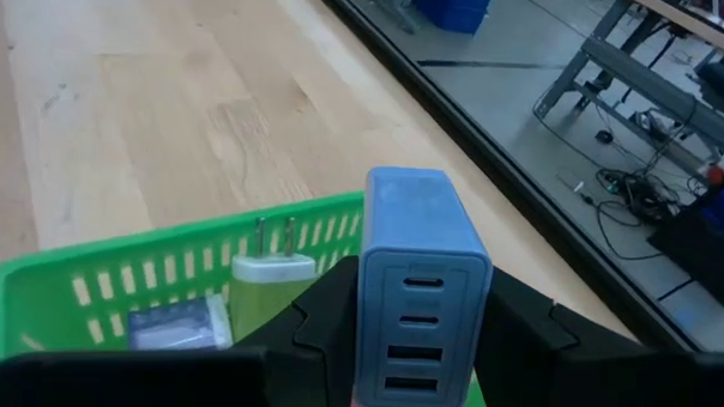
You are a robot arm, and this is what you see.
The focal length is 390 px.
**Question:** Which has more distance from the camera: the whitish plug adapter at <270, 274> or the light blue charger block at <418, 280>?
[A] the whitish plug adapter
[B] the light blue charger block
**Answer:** [A]

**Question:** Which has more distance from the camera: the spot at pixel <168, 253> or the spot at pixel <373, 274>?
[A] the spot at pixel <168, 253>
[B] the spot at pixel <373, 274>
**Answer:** [A]

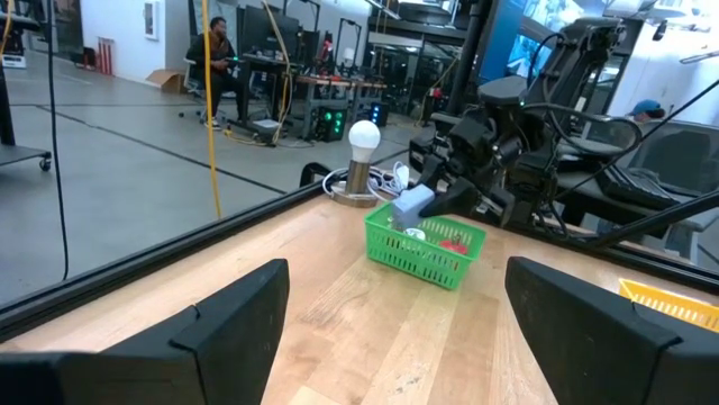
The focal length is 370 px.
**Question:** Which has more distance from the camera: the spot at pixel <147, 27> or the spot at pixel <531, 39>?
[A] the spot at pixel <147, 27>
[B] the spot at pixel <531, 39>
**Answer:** [A]

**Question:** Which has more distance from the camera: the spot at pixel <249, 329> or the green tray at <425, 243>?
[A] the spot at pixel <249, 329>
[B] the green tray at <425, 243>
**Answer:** [B]

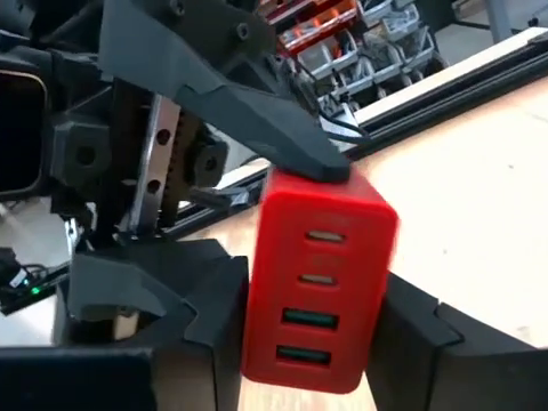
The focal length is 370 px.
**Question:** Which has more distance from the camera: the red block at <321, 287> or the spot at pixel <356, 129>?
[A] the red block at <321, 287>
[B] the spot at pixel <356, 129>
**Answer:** [B]

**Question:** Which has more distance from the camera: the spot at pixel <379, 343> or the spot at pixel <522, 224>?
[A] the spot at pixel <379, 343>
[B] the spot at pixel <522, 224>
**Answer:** [B]

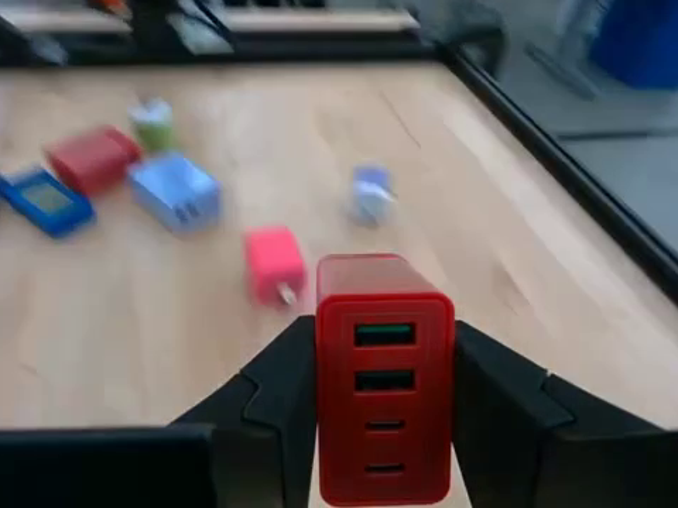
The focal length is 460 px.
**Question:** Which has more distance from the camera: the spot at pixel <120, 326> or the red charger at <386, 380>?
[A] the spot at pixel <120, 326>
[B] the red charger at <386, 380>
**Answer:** [A]

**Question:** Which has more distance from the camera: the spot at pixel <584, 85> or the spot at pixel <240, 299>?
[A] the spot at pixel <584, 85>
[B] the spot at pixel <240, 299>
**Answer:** [A]

